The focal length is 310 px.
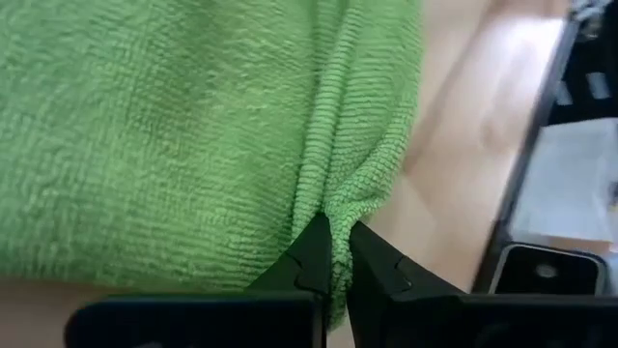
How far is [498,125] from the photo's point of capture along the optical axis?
21.2 centimetres

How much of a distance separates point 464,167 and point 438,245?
5.1cm

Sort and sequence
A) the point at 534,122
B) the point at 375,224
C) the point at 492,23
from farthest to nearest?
the point at 534,122 → the point at 492,23 → the point at 375,224

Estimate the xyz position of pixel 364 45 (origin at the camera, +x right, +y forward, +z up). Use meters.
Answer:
(0.020, 0.119, 0.050)

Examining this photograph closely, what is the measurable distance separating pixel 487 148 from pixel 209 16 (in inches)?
7.28

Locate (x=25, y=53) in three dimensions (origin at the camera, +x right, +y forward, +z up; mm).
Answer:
(-64, 70, 28)

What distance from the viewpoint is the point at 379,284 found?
62 millimetres

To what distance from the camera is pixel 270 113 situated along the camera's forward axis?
0.348 ft

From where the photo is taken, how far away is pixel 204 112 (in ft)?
0.308

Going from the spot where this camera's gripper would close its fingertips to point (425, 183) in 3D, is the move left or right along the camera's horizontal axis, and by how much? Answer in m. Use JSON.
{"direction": "right", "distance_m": 0.050}

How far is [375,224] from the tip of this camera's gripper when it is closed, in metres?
0.037

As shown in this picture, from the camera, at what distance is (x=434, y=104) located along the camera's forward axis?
0.169 meters

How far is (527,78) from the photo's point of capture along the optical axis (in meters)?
0.235

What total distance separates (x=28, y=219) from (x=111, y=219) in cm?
1.5

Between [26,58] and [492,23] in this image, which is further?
[492,23]

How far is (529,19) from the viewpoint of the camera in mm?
235

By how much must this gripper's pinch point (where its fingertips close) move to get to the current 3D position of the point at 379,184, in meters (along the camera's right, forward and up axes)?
(0.014, 0.000, 0.017)

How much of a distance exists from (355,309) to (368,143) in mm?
58

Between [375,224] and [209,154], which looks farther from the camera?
[375,224]

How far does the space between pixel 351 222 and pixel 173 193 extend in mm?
52

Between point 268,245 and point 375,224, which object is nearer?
point 268,245

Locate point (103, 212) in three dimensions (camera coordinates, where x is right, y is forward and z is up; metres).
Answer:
(-0.051, 0.076, -0.009)

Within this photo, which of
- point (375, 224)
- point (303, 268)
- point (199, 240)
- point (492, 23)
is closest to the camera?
point (303, 268)

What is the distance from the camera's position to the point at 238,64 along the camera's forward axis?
0.099 metres

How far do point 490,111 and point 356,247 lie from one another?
0.175 meters

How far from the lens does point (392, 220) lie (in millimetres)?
150

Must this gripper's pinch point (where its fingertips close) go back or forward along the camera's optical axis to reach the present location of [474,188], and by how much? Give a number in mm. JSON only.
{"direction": "forward", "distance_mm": 86}
